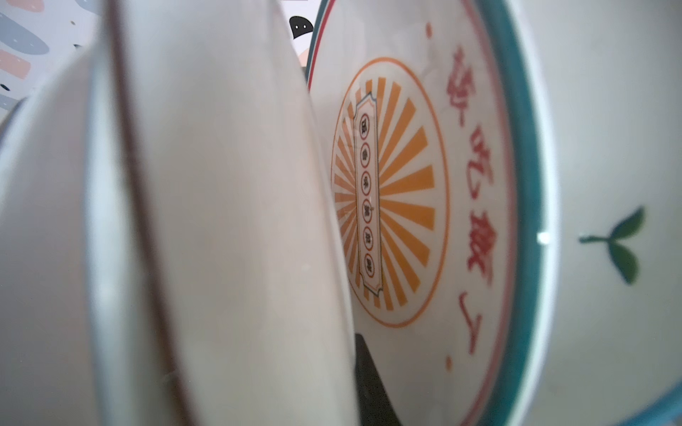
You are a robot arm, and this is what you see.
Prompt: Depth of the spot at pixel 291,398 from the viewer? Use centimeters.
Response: About 6.2 centimeters.

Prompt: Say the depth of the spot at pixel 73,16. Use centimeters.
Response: About 23.9 centimeters.

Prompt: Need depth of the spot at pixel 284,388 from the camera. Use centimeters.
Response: About 5.9 centimeters.

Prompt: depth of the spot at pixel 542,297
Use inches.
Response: About 1.9 inches.

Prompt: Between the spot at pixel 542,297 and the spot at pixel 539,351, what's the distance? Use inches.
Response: About 0.4 inches.

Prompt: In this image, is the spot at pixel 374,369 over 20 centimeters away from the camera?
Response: No.

